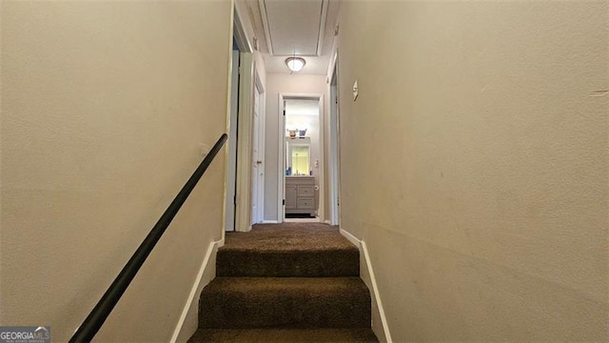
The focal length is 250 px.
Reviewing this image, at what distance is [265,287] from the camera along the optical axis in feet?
5.30

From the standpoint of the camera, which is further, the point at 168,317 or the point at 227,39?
the point at 227,39

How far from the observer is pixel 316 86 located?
4.47 meters

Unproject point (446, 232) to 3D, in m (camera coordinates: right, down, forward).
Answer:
(0.45, 0.19, 0.80)

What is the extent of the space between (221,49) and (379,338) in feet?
7.13

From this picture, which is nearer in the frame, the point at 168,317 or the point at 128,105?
the point at 128,105

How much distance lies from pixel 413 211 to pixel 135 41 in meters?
1.22

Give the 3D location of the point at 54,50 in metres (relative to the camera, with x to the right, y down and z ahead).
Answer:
(-0.61, -0.30, 0.62)

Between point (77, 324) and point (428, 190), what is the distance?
1.13 metres

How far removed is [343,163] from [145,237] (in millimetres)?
1910

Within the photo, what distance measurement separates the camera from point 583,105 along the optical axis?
42 centimetres

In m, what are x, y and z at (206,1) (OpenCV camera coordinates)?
(-0.62, -1.08, 1.61)

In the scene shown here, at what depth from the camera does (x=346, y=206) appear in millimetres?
2354

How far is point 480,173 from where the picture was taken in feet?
2.15

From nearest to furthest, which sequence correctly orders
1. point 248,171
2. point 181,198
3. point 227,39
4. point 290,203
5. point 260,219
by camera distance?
point 181,198 < point 227,39 < point 248,171 < point 260,219 < point 290,203

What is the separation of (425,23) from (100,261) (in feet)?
4.39

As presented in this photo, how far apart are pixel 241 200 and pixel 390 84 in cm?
211

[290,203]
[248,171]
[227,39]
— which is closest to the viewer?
[227,39]

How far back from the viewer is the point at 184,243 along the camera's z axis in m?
1.32

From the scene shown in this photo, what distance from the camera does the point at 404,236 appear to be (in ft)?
3.63

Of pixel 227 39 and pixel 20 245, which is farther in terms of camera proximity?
pixel 227 39

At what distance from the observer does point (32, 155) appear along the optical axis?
22.4 inches

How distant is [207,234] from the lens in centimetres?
169
